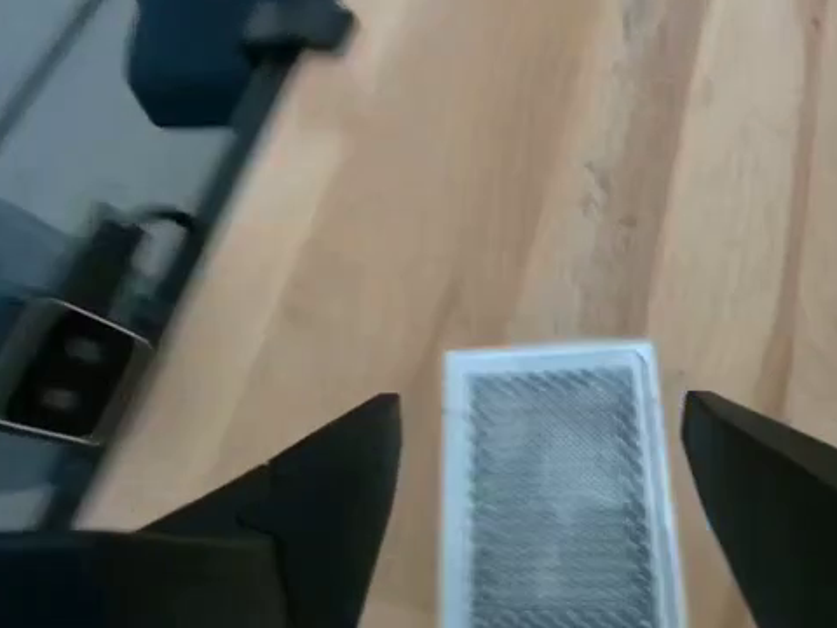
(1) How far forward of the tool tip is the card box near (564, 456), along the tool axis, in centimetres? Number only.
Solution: 4.5
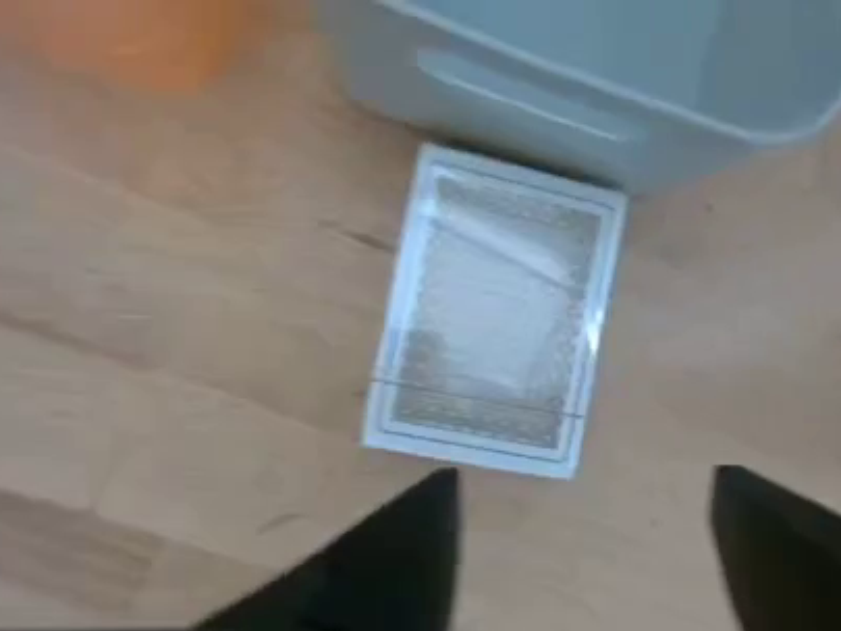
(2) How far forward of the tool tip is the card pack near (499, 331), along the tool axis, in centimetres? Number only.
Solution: 12.5
